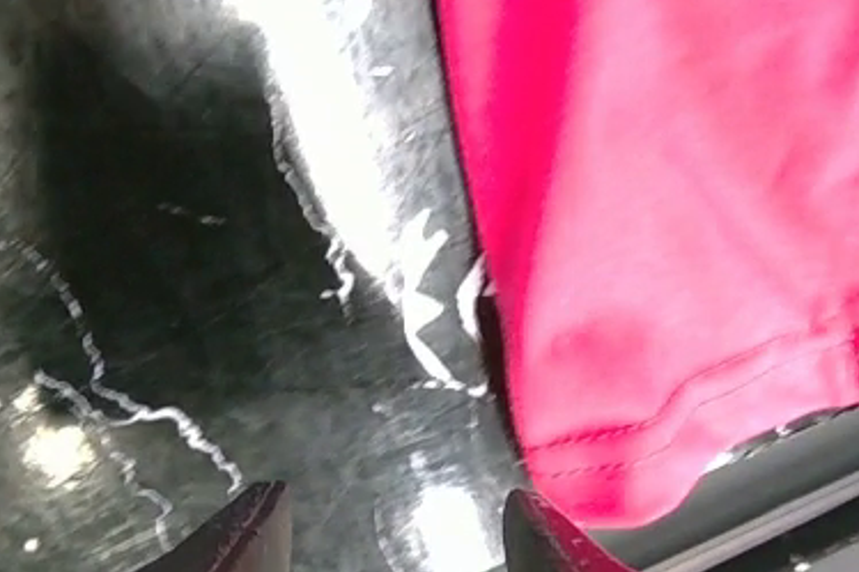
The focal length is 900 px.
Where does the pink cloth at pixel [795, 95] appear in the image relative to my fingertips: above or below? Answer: Above.
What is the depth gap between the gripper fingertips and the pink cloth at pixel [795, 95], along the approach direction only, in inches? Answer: 2.4 inches.
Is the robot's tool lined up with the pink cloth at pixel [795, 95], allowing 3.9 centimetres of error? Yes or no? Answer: No.
